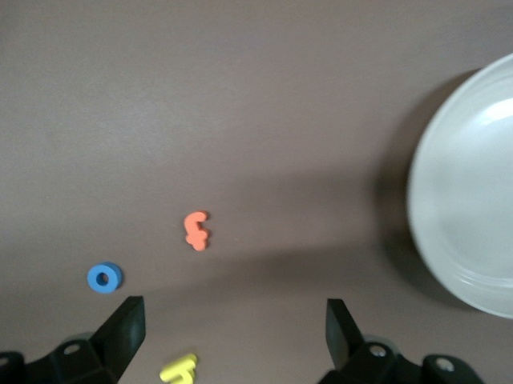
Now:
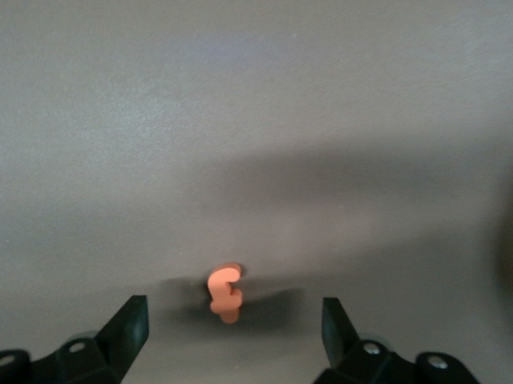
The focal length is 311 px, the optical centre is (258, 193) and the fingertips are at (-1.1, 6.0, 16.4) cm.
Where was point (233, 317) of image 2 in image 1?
[202, 246]
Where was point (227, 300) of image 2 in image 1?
[197, 234]
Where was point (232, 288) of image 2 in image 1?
[200, 226]
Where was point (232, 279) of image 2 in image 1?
[200, 220]
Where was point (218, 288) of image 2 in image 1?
[191, 226]
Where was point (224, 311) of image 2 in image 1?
[195, 242]
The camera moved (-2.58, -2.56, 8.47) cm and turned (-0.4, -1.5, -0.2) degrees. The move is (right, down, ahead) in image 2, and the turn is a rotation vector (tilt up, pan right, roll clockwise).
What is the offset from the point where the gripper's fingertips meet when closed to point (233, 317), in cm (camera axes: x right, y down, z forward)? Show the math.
In image 1: (202, 246)
Lens distortion: small
Without the rotation = (202, 246) rotated by (0.4, 1.5, 0.2) degrees = (210, 243)
Shift in y = 243 - 317 = -74 px
Pixels from centre = 243 - 193 = 50 px
Depth = (focal length * move down - pixels from centre * move ahead) / shift = (311 * (-2.56) - 50 * 8.47) / (-74) = (-796.16 - 423.5) / (-74) = -1219.66 / (-74) = 16.5 cm
Right of the camera = (x - centre x) * depth / focal length = (233 - 258) * 16.5 / 311 = -1.3 cm
Down from the camera = (y - centre y) * depth / focal length = (317 - 193) * 16.5 / 311 = 6.6 cm
From the fingertips = (right, down, depth) - fingertips = (-1.3, 6.6, 16.5) - (-1.1, 6.0, 16.4) = (-0.2, 0.6, 0.1) cm
Between the fingers? yes
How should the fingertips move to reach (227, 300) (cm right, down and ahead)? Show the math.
In image 1: (197, 234)
Lens distortion: small
Without the rotation = (197, 234) rotated by (0.4, 1.5, 0.2) degrees = (205, 231)
Shift in y = 231 - 300 = -69 px
Pixels from centre = 231 - 193 = 38 px
Depth = (focal length * move down - pixels from centre * move ahead) / shift = (311 * (-2.56) - 38 * 8.47) / (-69) = (-796.16 - 321.86) / (-69) = -1118.02 / (-69) = 16.2 cm
Right of the camera = (x - centre x) * depth / focal length = (227 - 258) * 16.2 / 311 = -1.6 cm
Down from the camera = (y - centre y) * depth / focal length = (300 - 193) * 16.2 / 311 = 5.6 cm
From the fingertips = (right, down, depth) - fingertips = (-1.6, 5.6, 16.2) - (-1.1, 6.0, 16.4) = (-0.5, -0.4, -0.2) cm
Between the fingers? yes
